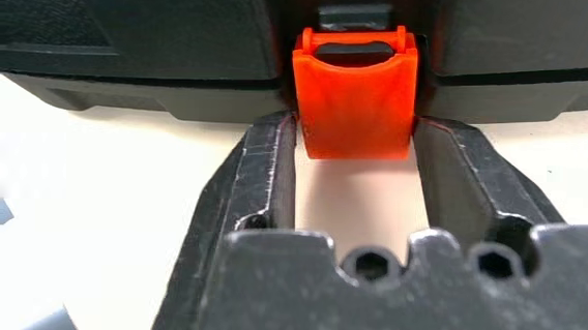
Would you mind estimating how wide the small orange latch is? Tell me briefly. Answer: Just about 2.6 centimetres.
For this image, determine the depth of the small orange latch. Tell me briefly. Answer: 9.0 centimetres or so.
